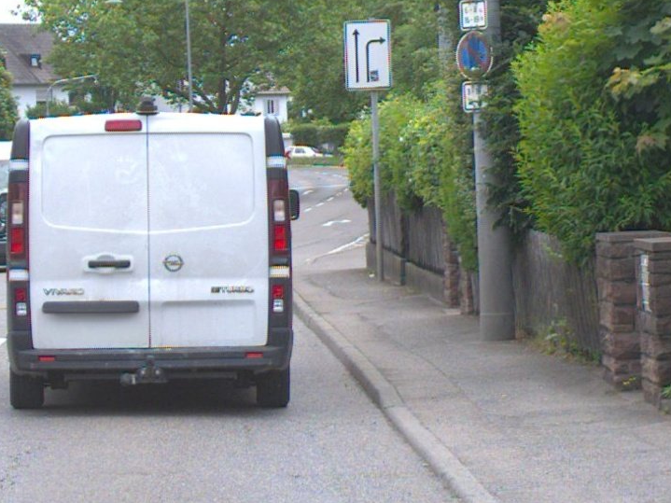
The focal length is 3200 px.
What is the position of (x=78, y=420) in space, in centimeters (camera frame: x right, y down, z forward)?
(-161, 105, 1999)

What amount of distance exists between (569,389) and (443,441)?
3.02 m

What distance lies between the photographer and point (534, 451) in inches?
674

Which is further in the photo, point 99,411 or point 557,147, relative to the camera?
point 557,147

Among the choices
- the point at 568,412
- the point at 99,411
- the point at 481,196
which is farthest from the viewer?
the point at 481,196

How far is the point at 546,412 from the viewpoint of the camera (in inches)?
778

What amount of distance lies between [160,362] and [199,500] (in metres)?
4.53

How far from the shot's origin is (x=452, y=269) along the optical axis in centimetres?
3695

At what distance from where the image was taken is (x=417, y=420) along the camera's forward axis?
19.9m

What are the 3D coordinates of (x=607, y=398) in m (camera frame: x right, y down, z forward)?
(1.71, 0.93, 20.28)

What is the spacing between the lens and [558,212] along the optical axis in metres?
26.1

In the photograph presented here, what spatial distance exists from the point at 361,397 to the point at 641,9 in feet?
10.9

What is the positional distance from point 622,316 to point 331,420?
2.94 meters

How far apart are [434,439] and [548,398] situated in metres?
2.06

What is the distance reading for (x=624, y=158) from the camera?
845 inches

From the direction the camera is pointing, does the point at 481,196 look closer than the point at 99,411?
No

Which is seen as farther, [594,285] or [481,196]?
[481,196]

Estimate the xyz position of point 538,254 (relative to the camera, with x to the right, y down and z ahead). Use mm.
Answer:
(1653, 23, 26276)

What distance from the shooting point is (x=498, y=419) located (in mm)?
19483

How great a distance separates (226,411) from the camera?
822 inches

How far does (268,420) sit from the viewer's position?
20181 millimetres

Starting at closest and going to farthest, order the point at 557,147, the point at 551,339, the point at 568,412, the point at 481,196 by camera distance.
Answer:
the point at 568,412 < the point at 557,147 < the point at 551,339 < the point at 481,196

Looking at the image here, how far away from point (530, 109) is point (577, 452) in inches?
345
